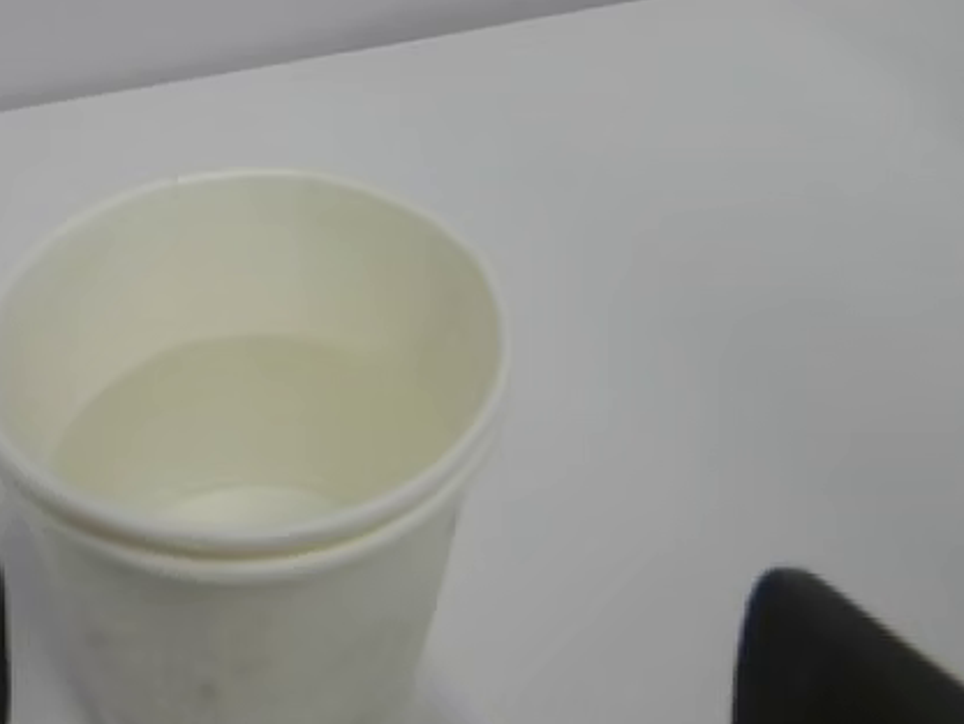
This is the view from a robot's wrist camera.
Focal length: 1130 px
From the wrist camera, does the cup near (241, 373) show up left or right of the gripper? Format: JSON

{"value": "left"}

